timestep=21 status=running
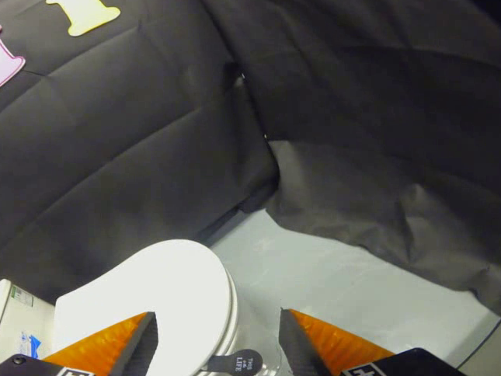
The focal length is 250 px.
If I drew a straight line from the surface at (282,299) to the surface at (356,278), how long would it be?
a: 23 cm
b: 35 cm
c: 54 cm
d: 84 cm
a
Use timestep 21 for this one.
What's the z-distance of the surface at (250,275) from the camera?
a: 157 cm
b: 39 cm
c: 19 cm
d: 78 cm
d
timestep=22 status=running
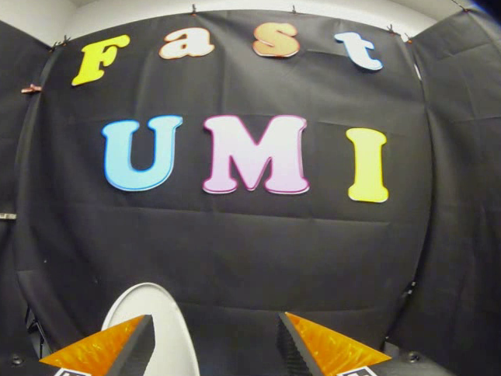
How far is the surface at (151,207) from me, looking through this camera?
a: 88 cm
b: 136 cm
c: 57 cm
a
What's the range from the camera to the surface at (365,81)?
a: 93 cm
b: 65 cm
a
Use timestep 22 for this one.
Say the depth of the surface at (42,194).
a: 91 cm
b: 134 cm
a
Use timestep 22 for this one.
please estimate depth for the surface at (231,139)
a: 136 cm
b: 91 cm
b
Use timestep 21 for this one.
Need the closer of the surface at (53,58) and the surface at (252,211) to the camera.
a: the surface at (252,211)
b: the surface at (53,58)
b
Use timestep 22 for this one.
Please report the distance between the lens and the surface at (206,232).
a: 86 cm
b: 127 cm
a
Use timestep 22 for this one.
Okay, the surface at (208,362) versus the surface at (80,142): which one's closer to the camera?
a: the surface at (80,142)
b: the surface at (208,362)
b
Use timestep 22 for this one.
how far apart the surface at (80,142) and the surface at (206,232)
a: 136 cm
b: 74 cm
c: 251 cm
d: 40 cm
b
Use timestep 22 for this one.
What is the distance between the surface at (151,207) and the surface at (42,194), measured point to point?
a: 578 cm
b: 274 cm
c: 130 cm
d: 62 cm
d
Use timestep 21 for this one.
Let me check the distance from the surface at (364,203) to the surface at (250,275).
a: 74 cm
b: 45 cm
b
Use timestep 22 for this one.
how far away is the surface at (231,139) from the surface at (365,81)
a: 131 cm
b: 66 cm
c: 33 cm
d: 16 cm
b
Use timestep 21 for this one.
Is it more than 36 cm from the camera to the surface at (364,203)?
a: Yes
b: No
a
